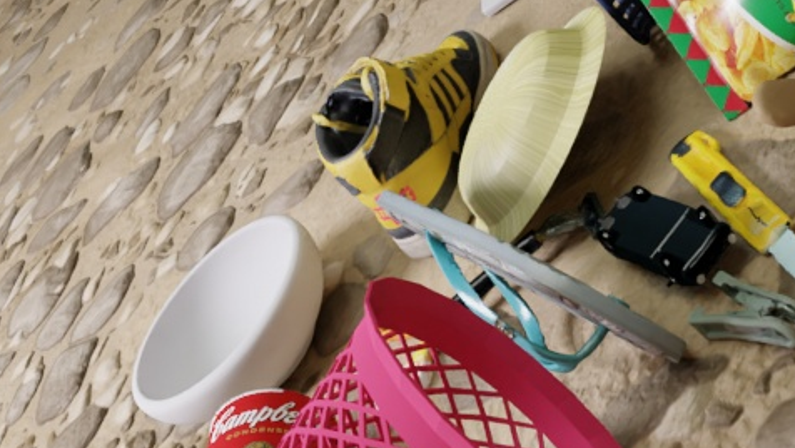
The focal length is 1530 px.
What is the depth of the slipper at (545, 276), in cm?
89.7
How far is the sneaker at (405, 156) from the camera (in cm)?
115.7
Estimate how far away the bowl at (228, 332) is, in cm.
114.3
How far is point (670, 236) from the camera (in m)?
0.872
